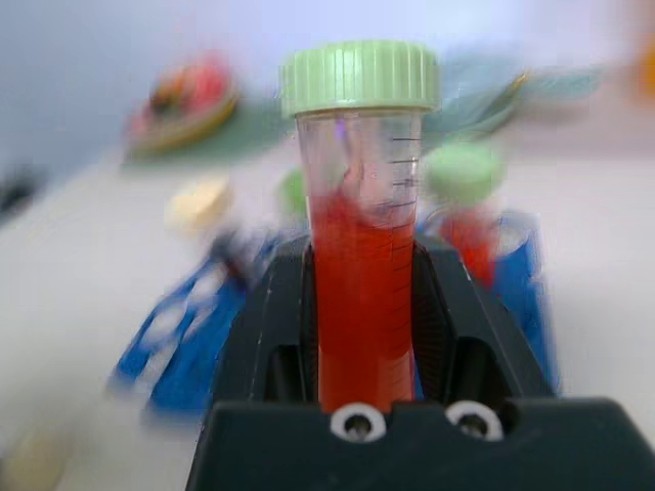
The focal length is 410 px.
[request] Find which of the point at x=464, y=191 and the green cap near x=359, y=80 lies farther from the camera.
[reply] the point at x=464, y=191
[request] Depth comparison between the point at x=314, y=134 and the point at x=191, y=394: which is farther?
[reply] the point at x=191, y=394
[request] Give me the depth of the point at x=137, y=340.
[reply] 0.259 metres
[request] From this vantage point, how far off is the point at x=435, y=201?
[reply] 0.171 metres
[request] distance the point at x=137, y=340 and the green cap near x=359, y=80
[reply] 0.246 metres
